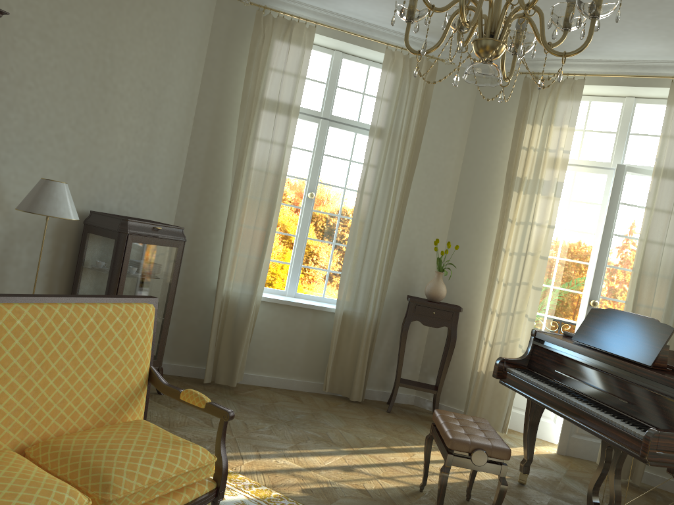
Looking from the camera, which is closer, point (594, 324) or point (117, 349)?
point (117, 349)

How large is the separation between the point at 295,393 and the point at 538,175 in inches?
122

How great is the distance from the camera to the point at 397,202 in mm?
5679

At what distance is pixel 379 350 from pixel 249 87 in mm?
2834

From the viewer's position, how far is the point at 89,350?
8.05ft

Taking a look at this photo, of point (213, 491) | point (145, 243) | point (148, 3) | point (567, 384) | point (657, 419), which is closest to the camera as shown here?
point (213, 491)

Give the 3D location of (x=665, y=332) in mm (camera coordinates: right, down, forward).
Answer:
(1920, 468, 3416)

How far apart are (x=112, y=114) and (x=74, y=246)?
1.07 meters

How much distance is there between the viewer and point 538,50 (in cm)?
539

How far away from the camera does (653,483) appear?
16.2 feet

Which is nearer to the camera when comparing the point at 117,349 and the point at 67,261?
the point at 117,349

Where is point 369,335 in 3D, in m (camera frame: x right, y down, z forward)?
(0.32, 0.80, 5.65)

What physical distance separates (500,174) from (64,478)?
15.7 feet

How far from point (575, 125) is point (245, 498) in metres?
4.22

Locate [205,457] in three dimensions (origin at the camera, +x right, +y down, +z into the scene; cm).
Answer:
(-55, 85, 243)

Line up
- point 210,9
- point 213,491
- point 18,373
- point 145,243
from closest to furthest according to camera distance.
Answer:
point 18,373
point 213,491
point 145,243
point 210,9

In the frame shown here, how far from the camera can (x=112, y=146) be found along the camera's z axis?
4616 mm

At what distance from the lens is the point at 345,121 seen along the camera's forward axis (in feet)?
19.6

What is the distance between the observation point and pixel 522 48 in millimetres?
1715

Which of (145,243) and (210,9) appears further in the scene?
(210,9)

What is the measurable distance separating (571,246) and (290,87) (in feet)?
10.2

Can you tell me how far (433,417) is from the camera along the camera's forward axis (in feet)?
12.5

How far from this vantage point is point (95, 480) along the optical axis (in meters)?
2.05
